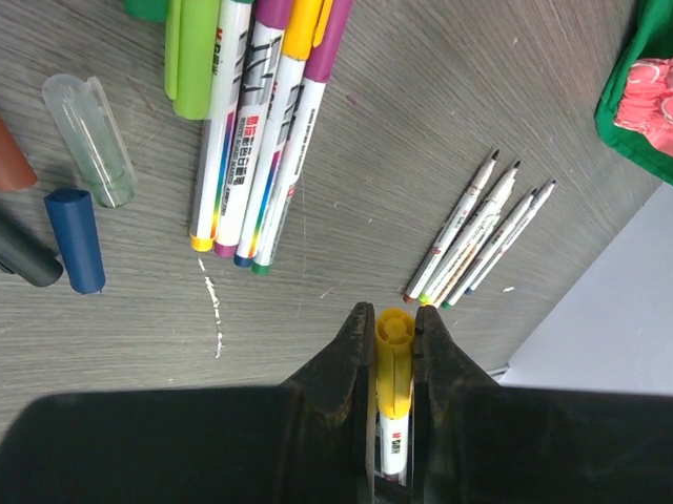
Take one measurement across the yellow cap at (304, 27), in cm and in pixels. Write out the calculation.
Actual size ≈ 1.2 cm
Edges: (289, 23), (323, 32)
Apparent size = √((323 − 289)² + (32 − 23)²) = 35 px
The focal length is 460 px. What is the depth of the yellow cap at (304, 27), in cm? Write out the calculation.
Depth = focal length × actual size / apparent size = 460 × 1.2 / 35 = 15.8 cm
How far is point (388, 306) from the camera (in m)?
0.36
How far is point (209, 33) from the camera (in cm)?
13.8
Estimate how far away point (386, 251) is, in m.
0.31
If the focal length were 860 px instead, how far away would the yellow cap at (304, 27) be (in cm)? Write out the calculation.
Depth = focal length × actual size / apparent size = 860 × 1.2 / 35 = 29.5 cm
